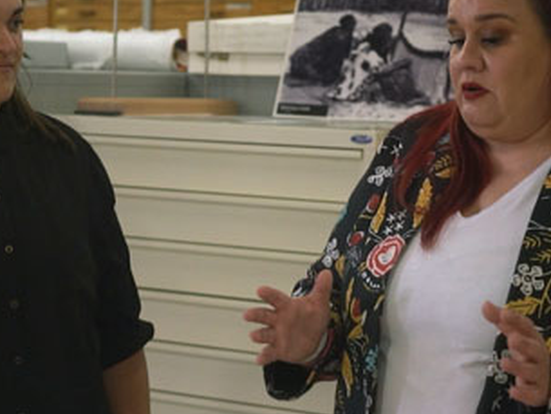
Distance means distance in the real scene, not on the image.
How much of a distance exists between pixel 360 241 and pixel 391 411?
25 cm

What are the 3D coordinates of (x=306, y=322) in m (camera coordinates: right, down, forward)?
(0.04, 0.16, 1.91)

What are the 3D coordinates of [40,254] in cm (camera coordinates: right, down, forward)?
(-35, 7, 205)

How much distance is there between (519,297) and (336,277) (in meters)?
0.31

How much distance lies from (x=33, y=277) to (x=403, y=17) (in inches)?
65.6

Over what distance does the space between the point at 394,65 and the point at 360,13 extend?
0.19 meters

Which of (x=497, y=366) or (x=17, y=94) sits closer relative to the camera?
(x=497, y=366)

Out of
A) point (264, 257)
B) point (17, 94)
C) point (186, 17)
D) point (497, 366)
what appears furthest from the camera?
point (186, 17)

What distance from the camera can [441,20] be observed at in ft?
11.2

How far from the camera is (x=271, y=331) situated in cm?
189

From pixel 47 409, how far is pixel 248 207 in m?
1.32

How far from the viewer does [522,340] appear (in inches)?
64.6

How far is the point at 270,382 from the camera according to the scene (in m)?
1.97

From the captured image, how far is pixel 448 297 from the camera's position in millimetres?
1869

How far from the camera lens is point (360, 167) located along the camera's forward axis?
317 centimetres

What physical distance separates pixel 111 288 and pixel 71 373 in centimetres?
17

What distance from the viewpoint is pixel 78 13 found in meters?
9.28

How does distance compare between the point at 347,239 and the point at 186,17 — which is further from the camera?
the point at 186,17

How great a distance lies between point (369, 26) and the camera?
11.4 ft

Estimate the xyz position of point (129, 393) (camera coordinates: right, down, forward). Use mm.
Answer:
(-234, 298, 2232)

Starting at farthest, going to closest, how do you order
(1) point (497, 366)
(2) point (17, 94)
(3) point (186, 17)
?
(3) point (186, 17) → (2) point (17, 94) → (1) point (497, 366)

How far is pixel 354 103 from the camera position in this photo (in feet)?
11.1
